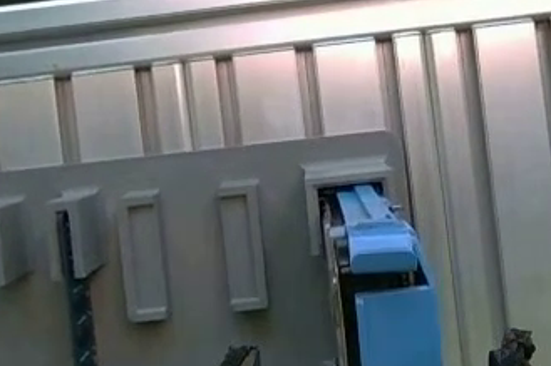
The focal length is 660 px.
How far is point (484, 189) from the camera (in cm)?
32.6
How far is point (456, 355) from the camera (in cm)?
32.3
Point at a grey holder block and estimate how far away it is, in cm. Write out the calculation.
Location: (238, 196)
Edge pixels: (236, 180), (248, 310)
Apparent span = sqrt((248 - 236)**2 + (310 - 180)**2) = 131 px
Real span ~ 6.0 cm
Distance from the camera = focal length * real span / apparent span = 660 * 6.0 / 131 = 30.2 cm
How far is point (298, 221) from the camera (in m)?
0.312
